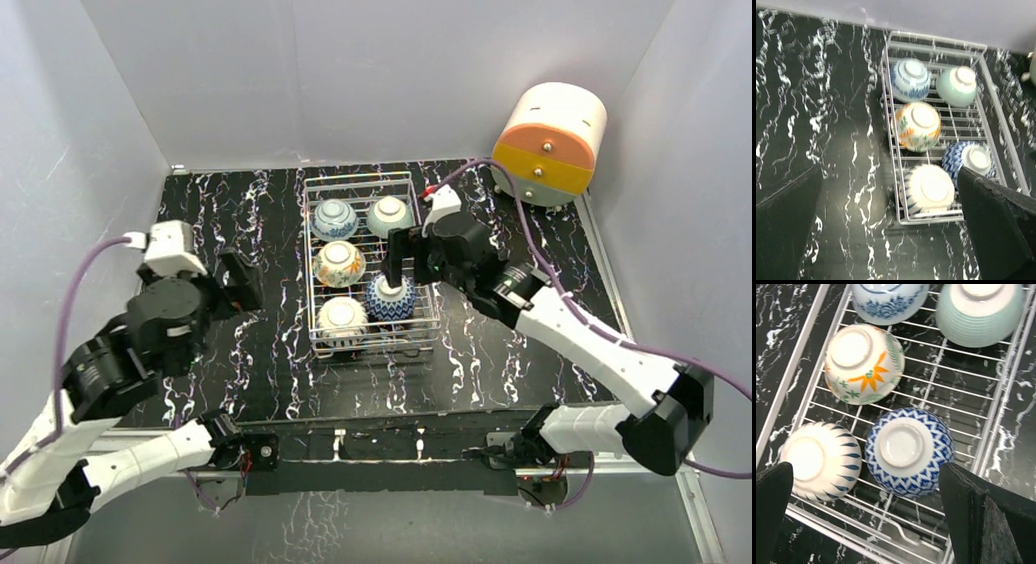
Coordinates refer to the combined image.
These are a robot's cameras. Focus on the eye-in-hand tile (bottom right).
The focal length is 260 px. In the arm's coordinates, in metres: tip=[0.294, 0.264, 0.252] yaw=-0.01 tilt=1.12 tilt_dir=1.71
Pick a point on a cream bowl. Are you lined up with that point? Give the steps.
Cream bowl: at (821, 459)
Where the gripper would land, going straight down: (906, 479)
Error right in the picture ≈ -0.102 m
Error up in the picture ≈ 0.025 m
Picture right, in the arm's axes = (cos(yaw), sin(yaw)) = (cos(-0.01), sin(-0.01)) = (1.000, -0.010)
Picture up, in the arm's axes = (-sin(yaw), cos(yaw)) = (0.010, 1.000)
Move = error right × picture right + error up × picture up = -0.102 × (1.000, -0.010) + 0.025 × (0.010, 1.000) = (-0.102, 0.026) m
New position = tip + move = (0.294, 0.264) + (-0.102, 0.026) = (0.192, 0.290) m
Distance to move = √((-0.102)² + 0.026²) = 0.105 m
Lined up (within 0.02 m)? 0.105 ≥ 0.02, so no
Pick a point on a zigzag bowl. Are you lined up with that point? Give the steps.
Zigzag bowl: at (908, 450)
Where the gripper would land, going straight down: (906, 479)
Error right in the picture ≈ 0.005 m
Error up in the picture ≈ 0.031 m
Picture right, in the arm's axes = (cos(yaw), sin(yaw)) = (cos(-0.01), sin(-0.01)) = (1.000, -0.010)
Picture up, in the arm's axes = (-sin(yaw), cos(yaw)) = (0.010, 1.000)
Move = error right × picture right + error up × picture up = 0.005 × (1.000, -0.010) + 0.031 × (0.010, 1.000) = (0.005, 0.031) m
New position = tip + move = (0.294, 0.264) + (0.005, 0.031) = (0.299, 0.295) m
Distance to move = √(0.005² + 0.031²) = 0.031 m
Lined up (within 0.02 m)? 0.031 ≥ 0.02, so no
